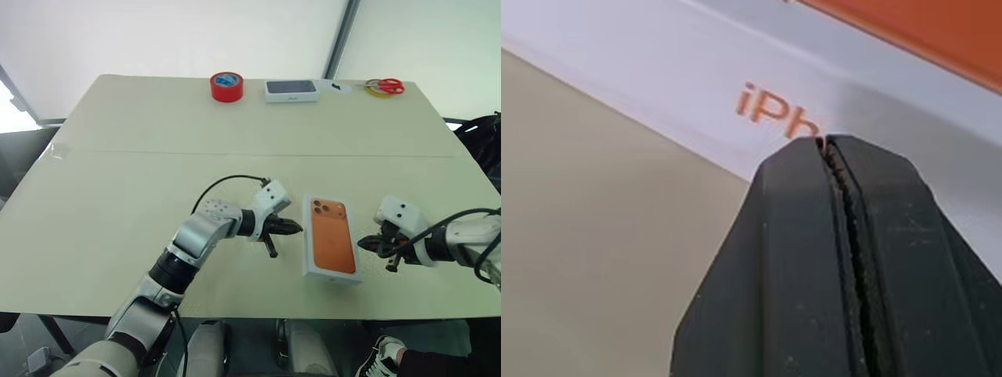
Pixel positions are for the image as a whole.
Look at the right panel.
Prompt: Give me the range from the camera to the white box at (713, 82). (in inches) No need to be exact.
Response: 5 inches

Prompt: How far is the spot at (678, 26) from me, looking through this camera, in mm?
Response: 108 millimetres

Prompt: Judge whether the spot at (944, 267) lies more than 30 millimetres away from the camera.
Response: Yes

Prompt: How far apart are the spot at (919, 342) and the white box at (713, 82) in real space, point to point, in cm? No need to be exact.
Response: 6 centimetres

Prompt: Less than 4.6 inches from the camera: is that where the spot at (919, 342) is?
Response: Yes

